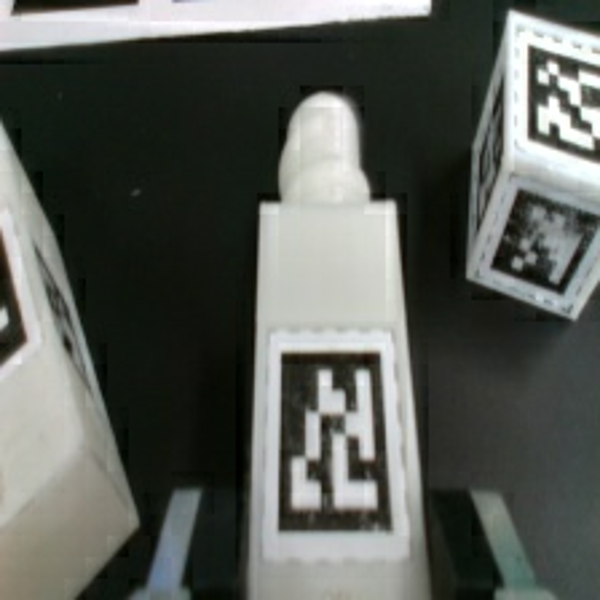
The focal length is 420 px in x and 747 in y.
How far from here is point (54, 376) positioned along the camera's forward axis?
8.2cm

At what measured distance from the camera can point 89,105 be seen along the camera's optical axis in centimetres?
14.5

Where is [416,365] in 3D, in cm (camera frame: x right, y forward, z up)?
(3.1, 11.6, -1.1)

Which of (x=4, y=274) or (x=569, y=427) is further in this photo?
(x=569, y=427)

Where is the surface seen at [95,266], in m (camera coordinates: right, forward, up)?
(-0.062, 0.125, 0.005)

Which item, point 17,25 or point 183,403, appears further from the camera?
point 17,25

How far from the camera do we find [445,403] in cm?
11.3

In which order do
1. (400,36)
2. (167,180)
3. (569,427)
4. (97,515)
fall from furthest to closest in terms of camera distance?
1. (400,36)
2. (167,180)
3. (569,427)
4. (97,515)

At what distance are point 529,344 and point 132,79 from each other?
136mm

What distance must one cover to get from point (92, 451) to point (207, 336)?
0.041 meters

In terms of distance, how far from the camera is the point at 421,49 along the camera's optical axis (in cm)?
15.4

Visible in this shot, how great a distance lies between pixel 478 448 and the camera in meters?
0.109

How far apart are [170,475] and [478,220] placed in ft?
0.301

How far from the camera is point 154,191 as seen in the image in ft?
0.438

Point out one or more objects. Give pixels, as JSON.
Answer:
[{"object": "tagged leg block", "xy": [333, 322]}]

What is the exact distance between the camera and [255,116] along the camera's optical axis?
0.472 ft

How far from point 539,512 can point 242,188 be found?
97 millimetres

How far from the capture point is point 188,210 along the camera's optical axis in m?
0.132
